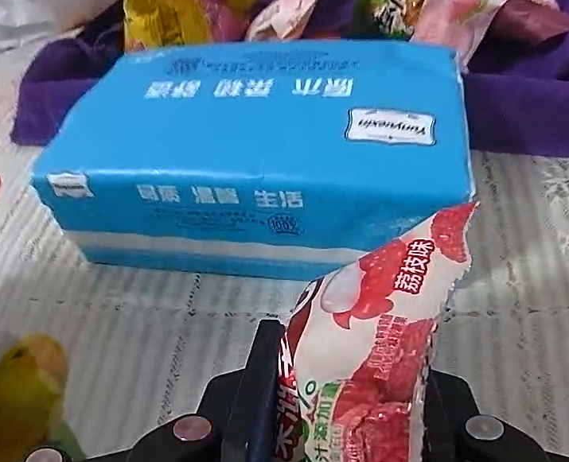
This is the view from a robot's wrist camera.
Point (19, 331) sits 187 millimeters from the camera.
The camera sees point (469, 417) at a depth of 81 millimeters.
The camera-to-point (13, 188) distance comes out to 256 millimeters.
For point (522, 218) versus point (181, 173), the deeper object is point (522, 218).
